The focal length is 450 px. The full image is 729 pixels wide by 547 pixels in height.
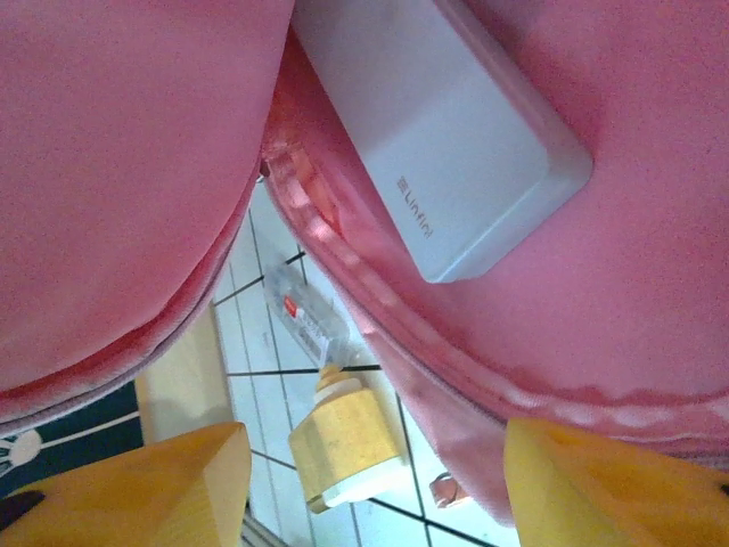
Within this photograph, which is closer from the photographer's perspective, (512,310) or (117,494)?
(117,494)

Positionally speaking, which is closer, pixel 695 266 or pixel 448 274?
pixel 695 266

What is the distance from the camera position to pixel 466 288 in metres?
0.171

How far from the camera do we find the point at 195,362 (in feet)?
2.290

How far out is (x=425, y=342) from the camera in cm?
17.3

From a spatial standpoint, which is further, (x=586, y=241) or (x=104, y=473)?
(x=586, y=241)

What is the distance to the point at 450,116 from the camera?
151 millimetres

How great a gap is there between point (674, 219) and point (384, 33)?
120 millimetres

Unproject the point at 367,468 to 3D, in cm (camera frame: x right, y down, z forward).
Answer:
(0.2, 11.6, 27.4)

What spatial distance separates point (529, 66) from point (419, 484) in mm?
245

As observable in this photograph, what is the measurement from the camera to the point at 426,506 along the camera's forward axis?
283 mm

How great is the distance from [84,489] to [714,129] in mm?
156

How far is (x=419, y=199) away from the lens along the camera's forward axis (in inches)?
6.49

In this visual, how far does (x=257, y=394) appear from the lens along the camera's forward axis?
1.741 feet

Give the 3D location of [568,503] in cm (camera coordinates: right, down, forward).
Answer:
(2.9, 3.2, 6.4)

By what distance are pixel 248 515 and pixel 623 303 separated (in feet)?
2.122

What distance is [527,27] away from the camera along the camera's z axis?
0.489 ft
